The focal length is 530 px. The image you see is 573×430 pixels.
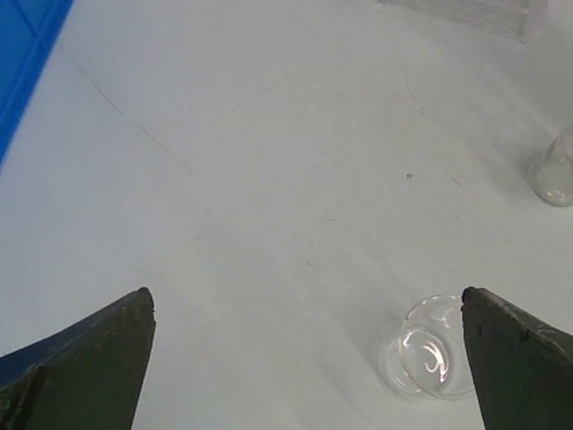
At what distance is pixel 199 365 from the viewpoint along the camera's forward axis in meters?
0.341

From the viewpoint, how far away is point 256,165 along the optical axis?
399 millimetres

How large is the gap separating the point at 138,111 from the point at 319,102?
0.459 feet

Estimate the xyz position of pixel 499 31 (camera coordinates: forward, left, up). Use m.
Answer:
(0.453, -0.184, 0.158)

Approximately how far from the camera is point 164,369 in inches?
13.36

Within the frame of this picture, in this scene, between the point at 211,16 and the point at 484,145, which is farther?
the point at 211,16

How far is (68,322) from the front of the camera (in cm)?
35.1

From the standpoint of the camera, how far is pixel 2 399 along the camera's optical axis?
0.080m

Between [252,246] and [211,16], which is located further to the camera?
[211,16]

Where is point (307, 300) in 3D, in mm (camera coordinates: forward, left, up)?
(358, -14, -59)

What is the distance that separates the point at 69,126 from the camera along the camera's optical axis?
1.343ft

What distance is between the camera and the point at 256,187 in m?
0.392

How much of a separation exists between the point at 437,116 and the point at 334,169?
0.097 meters

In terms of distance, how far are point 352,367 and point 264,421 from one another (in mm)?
66

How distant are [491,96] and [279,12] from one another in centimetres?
19.0

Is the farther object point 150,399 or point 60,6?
point 60,6

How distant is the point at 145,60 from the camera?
43.5 centimetres
